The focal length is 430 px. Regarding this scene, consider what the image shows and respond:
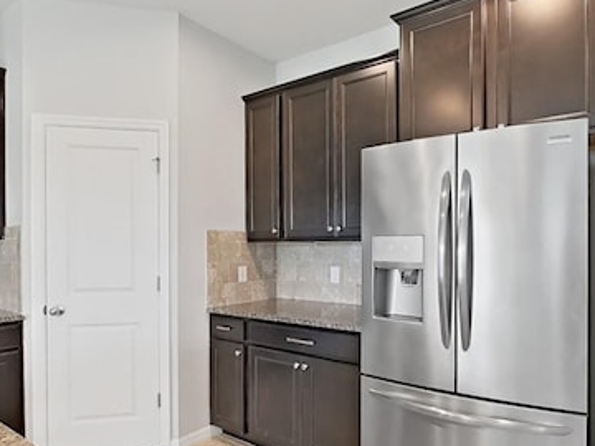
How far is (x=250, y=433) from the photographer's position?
2833 millimetres

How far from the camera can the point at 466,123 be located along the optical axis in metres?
2.08

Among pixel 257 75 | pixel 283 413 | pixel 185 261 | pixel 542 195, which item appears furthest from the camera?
pixel 257 75

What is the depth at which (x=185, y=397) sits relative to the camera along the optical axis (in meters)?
3.03

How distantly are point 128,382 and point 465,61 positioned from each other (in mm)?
2791

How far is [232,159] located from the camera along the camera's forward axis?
3.44 m

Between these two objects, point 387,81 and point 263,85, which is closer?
point 387,81

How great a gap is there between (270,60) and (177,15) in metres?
0.83

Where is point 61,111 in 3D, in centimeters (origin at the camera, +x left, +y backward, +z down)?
(139, -305, -67)

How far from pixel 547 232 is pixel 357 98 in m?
1.61

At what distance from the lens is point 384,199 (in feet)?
6.63

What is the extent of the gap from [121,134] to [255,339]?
1566 mm

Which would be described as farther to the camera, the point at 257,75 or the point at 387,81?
the point at 257,75

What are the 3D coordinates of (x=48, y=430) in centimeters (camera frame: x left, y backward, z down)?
(148, -290, 129)

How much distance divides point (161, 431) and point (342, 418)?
1.33 metres

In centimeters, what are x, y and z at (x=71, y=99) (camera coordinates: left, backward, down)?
(134, -307, -74)

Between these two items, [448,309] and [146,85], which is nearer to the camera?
[448,309]

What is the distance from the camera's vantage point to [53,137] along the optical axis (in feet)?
9.91

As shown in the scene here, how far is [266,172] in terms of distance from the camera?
333 cm

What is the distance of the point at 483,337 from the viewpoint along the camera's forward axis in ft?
5.28

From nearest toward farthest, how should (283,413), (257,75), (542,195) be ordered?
(542,195), (283,413), (257,75)

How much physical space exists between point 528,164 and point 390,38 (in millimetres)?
1865

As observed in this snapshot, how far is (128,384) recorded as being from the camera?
2988 mm
